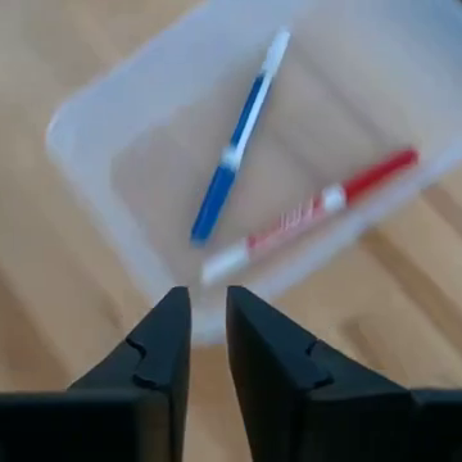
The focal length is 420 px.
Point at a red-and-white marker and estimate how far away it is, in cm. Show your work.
Position in the image: (339, 194)
Opposite edges: (201, 277), (414, 150)
Size in the image = √((414 - 201)² + (277 - 150)²) = 248 px
Physical size ≈ 13.6 cm
Distance = focal length · physical size / size in the image = 420 · 13.6 / 248 = 23.0 cm
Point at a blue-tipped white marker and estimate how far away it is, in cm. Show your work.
Position in the image: (222, 180)
Opposite edges: (196, 244), (283, 30)
Size in the image = √((283 - 196)² + (244 - 30)²) = 231 px
Physical size ≈ 13.8 cm
Distance = focal length · physical size / size in the image = 420 · 13.8 / 231 = 25.1 cm
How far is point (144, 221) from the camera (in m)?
0.24
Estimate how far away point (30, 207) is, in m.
0.26
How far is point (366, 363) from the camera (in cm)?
22.1
